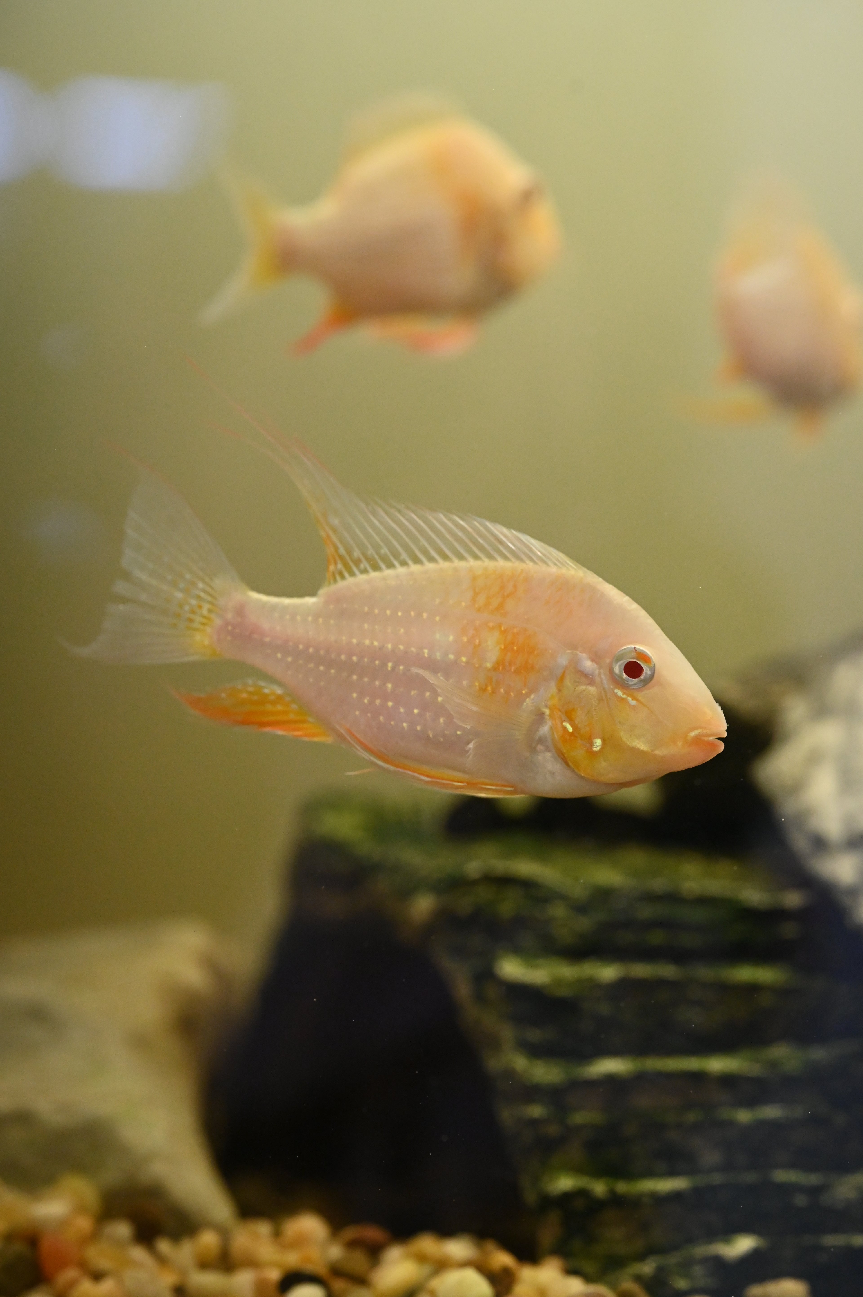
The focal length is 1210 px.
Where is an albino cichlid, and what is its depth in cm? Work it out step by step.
Pixel: (419, 649)
Opposite edges: (123, 566), (720, 726)
Apparent size = √((720 − 123)² + (726 − 566)²) = 618 px
Physical size ≈ 8.5 cm
Distance from the camera = focal length × physical size ÷ apparent size = 1210 × 8.5 ÷ 618 = 16.6 cm
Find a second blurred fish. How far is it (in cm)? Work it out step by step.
Pixel: (406, 232)
Opposite edges: (207, 308), (546, 199)
Apparent size = √((546 − 207)² + (308 − 199)²) = 356 px
Physical size ≈ 8.4 cm
Distance from the camera = focal length × physical size ÷ apparent size = 1210 × 8.4 ÷ 356 = 28.6 cm
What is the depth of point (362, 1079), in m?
0.317
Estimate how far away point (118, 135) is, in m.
0.403
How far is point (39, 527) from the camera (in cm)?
33.2
